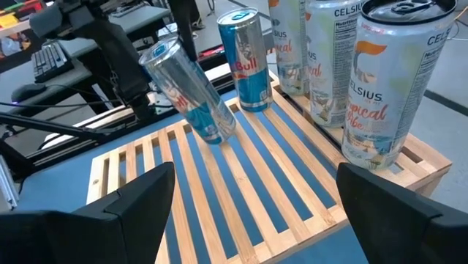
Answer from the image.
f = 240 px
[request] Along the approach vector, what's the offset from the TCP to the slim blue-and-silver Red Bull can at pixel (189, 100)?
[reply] 6.9 inches
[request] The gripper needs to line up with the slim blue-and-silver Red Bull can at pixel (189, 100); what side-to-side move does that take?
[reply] 2.6 inches left
